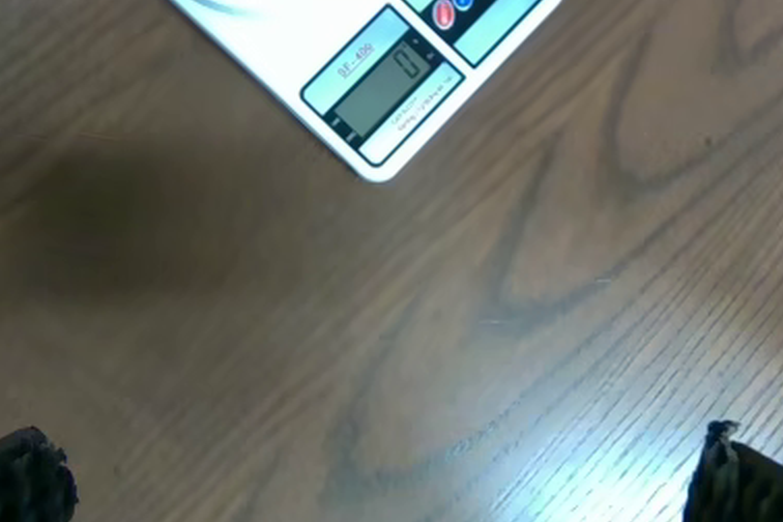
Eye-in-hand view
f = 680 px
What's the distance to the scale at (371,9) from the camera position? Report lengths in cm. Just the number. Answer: 34.2
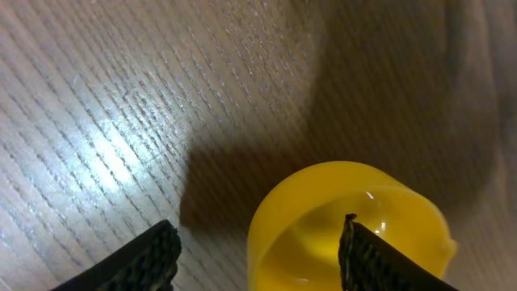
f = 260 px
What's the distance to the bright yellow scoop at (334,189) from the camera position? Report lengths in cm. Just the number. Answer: 8.7
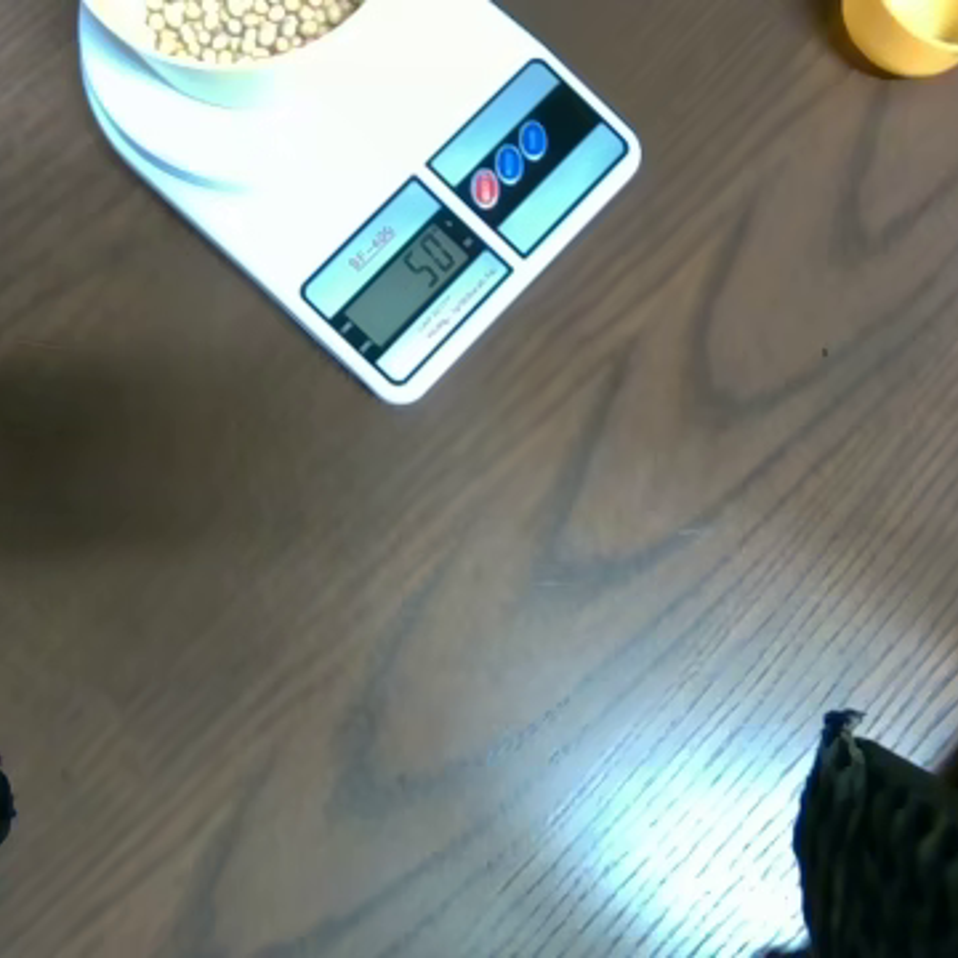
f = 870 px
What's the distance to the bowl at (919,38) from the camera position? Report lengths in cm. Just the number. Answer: 35.2
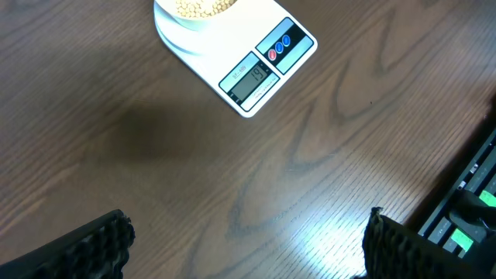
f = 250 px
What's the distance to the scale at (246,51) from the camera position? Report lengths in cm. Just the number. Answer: 34.2
